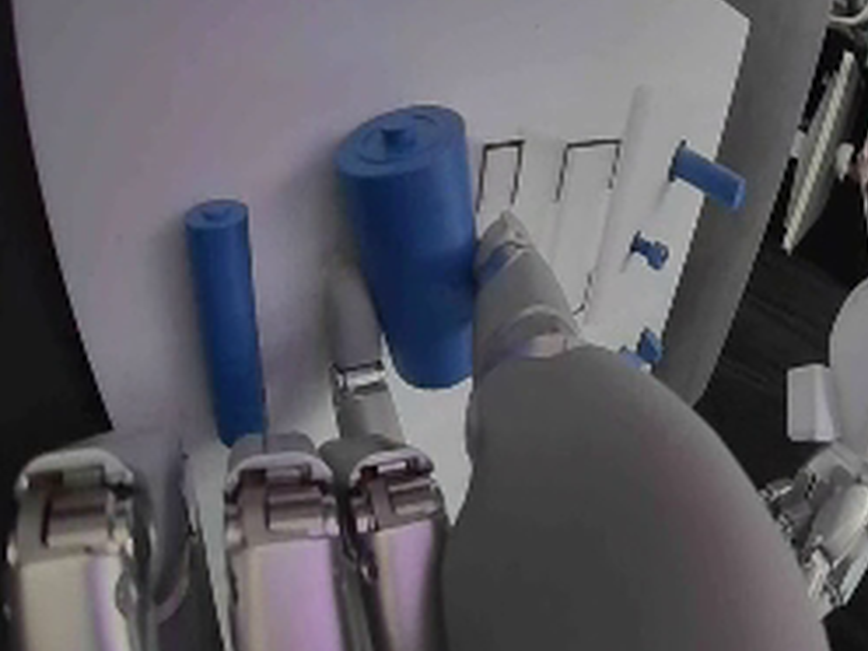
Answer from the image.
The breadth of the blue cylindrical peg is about 1.2 inches.
